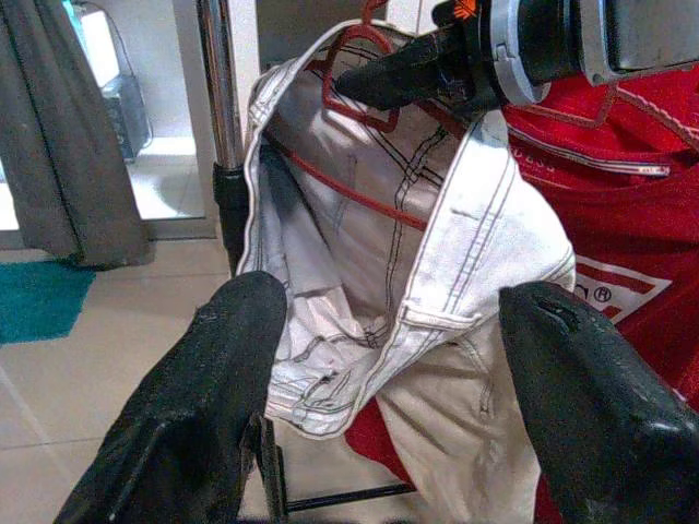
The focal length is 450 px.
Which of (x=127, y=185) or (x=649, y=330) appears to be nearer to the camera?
(x=649, y=330)

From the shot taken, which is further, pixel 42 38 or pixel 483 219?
pixel 42 38

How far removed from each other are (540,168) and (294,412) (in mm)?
303

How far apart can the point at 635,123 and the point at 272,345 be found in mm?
437

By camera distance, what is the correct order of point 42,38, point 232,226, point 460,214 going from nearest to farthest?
point 460,214 → point 232,226 → point 42,38

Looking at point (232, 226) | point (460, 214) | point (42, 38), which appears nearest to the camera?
point (460, 214)

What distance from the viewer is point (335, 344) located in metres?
0.448

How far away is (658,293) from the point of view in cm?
38.0

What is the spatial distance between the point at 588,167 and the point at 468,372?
0.658 feet

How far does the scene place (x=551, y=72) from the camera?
0.215 metres

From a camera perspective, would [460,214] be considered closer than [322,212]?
Yes

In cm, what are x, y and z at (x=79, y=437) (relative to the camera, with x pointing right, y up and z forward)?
(-56.1, -35.6, 89.9)

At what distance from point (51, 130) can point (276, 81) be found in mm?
990

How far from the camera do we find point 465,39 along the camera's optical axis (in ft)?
0.725

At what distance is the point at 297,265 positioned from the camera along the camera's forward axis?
0.450m

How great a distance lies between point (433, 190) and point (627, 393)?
0.274 meters

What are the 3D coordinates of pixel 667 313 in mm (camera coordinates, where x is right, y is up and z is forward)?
(267, -44, 380)

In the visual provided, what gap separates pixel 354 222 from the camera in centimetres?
40.1

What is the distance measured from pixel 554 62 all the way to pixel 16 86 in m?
1.161

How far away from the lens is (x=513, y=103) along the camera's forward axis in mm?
228

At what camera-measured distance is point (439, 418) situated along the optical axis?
0.433m

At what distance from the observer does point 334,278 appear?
46.2 centimetres

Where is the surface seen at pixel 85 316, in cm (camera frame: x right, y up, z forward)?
(-70.0, -14.1, 115.1)
